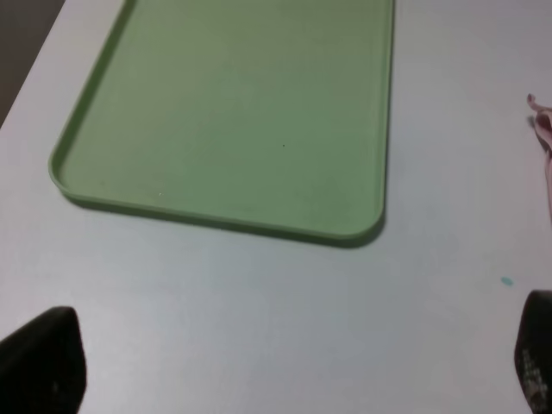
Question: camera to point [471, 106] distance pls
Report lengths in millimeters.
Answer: 470

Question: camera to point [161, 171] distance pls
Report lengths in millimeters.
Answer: 410

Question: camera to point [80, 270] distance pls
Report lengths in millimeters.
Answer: 364

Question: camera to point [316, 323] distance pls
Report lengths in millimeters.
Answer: 353

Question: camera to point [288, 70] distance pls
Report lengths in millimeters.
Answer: 478

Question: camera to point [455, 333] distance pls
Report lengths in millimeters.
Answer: 355

